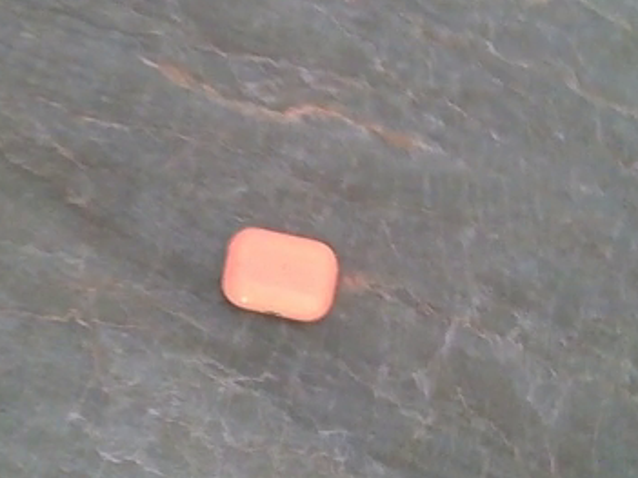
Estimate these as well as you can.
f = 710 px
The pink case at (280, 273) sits 372 millimetres from the camera.
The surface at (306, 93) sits 449 millimetres from the camera.
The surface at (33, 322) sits 352 millimetres from the camera.
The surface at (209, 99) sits 432 millimetres from the camera.
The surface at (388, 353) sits 387 millimetres from the camera.
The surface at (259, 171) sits 418 millimetres from the camera.
